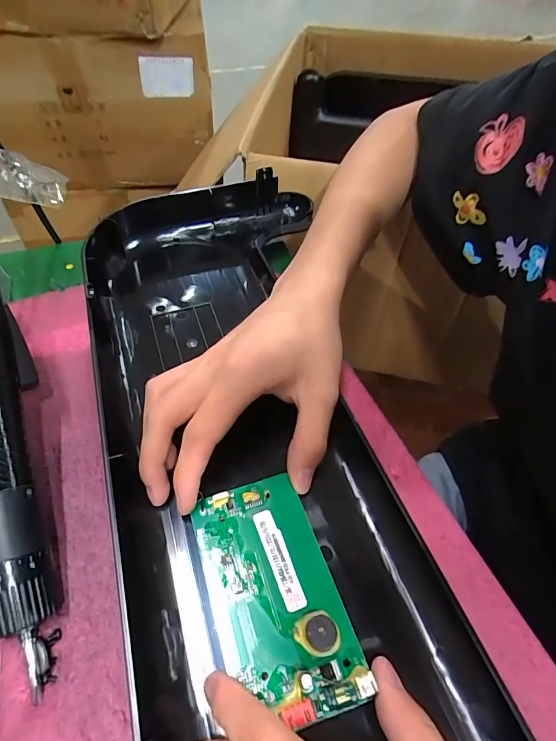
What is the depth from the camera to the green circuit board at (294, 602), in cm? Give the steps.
Opposite edges: (224, 491), (318, 721)
True size parallel to the image plane ≈ 12.2 cm
Size in the image = √((318 − 224)² + (721 − 491)²) = 248 px
Focal length ≈ 410 px
Depth = focal length × true size ÷ size in the image = 410 × 12.2 ÷ 248 = 20.2 cm
